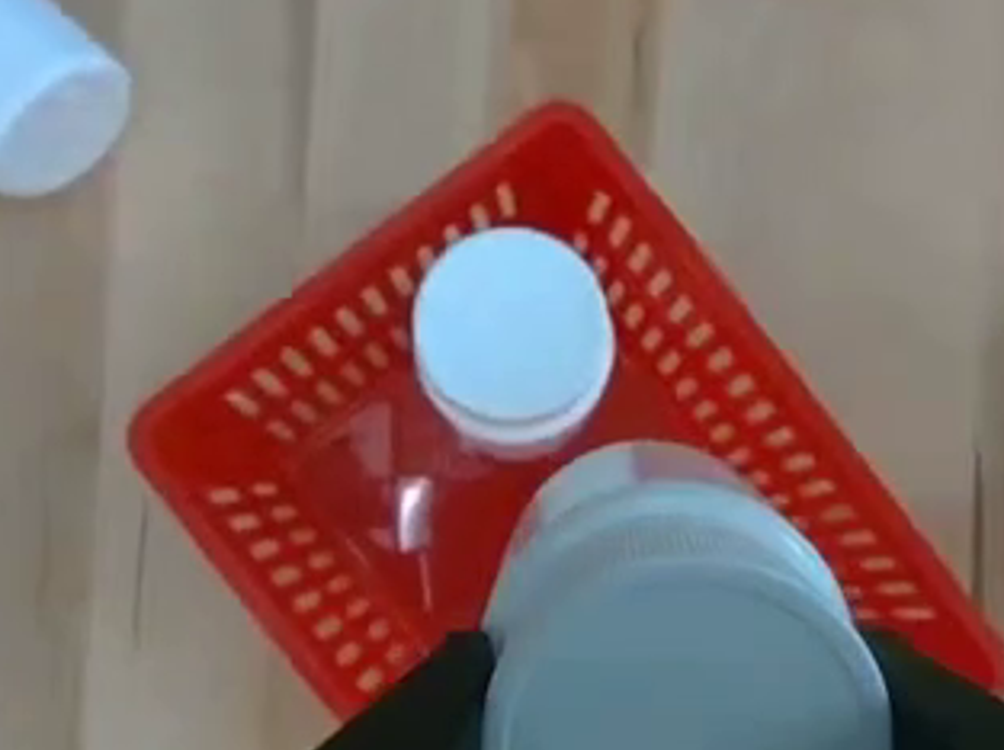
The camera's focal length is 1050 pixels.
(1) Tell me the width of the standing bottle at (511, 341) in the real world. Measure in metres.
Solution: For the standing bottle at (511, 341), the width is 0.036 meters.
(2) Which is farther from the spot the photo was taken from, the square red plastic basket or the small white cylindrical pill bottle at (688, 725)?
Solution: Out of the square red plastic basket and the small white cylindrical pill bottle at (688, 725), the one further from the camera is the square red plastic basket.
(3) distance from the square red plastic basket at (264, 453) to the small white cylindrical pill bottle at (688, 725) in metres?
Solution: The vector from the square red plastic basket to the small white cylindrical pill bottle at (688, 725) has a length of 0.182 meters.
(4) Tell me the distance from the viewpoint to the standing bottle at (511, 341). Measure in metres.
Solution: From the viewpoint of this photo, the standing bottle at (511, 341) is 0.190 meters away.
